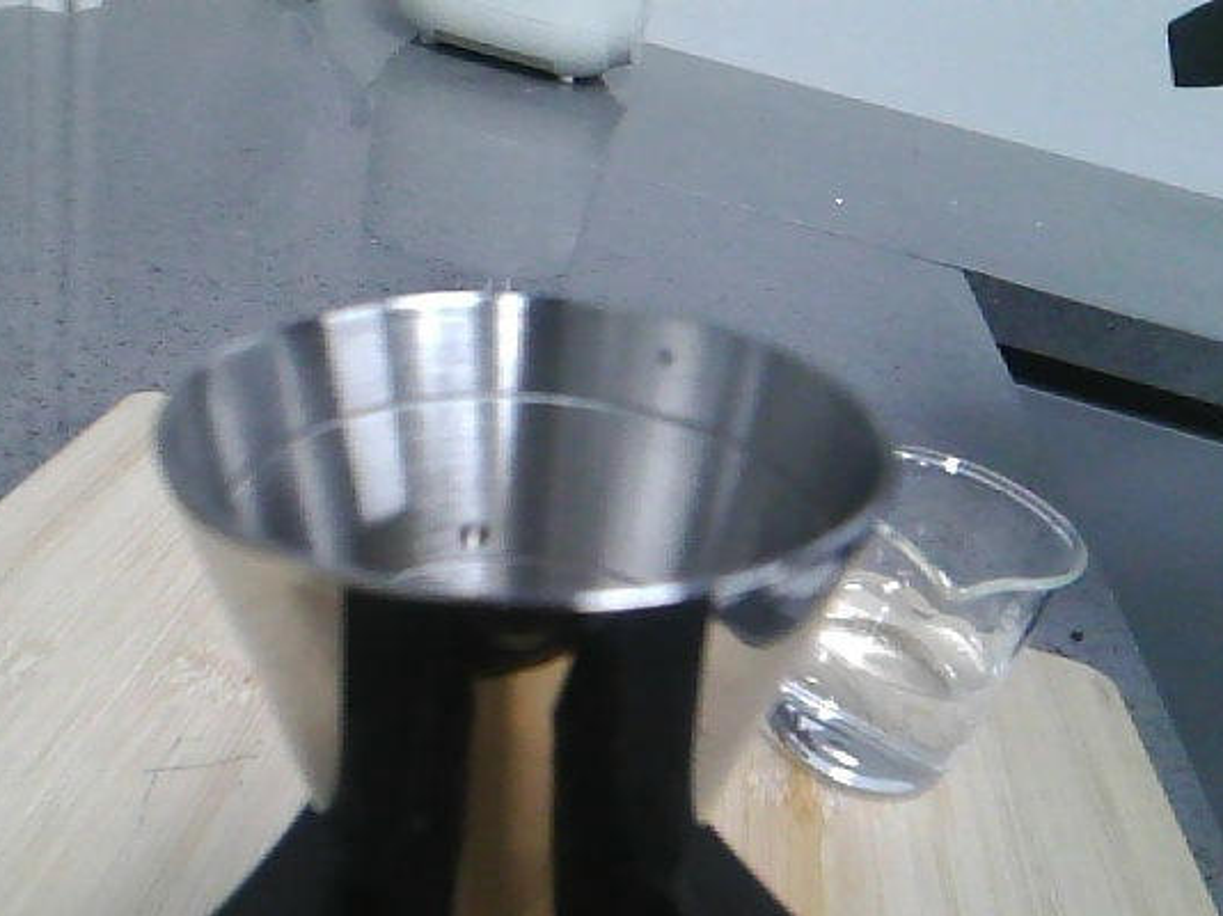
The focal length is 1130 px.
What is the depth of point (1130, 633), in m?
0.37
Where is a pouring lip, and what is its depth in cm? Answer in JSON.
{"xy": [720, 585], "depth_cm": 6.2}
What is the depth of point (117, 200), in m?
0.49
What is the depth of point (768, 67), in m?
1.24
